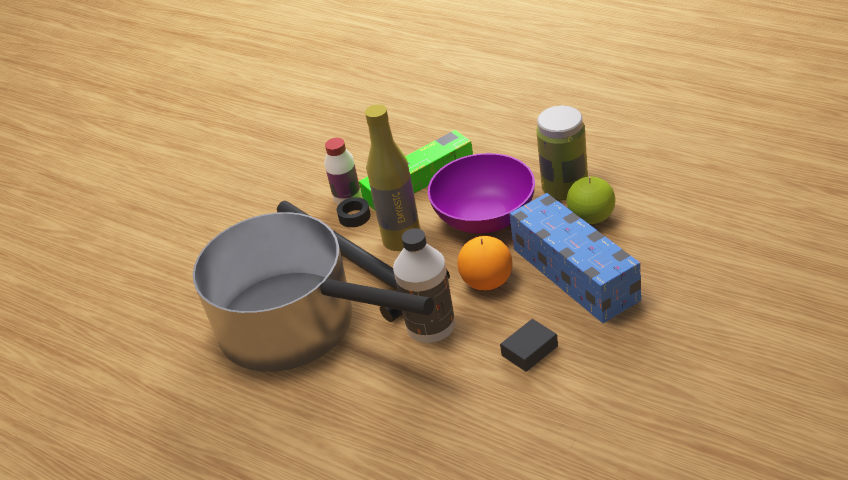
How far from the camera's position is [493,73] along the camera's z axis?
2001 mm

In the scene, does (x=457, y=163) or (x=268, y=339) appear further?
(x=457, y=163)

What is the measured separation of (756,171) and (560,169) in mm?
298

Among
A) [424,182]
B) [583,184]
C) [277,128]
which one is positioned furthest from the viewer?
[277,128]

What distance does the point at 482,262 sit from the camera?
5.050 ft

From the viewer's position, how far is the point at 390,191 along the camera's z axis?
1602mm

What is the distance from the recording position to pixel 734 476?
1296 mm

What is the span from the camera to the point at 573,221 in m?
1.563

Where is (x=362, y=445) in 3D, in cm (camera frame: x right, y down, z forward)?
(-7.6, 25.5, 140.8)

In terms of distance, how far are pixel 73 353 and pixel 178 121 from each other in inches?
22.21

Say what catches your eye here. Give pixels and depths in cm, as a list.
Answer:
- bottle (389, 181): 159.1 cm

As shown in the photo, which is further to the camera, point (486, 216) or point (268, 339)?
point (486, 216)

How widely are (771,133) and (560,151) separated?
0.362 metres

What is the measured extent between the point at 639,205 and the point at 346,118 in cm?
55.6

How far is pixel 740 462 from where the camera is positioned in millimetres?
1309

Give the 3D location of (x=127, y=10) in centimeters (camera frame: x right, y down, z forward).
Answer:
(-62.2, -48.1, 238.2)

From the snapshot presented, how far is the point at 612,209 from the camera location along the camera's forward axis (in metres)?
1.636

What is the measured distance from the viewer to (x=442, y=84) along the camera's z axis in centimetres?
199.7
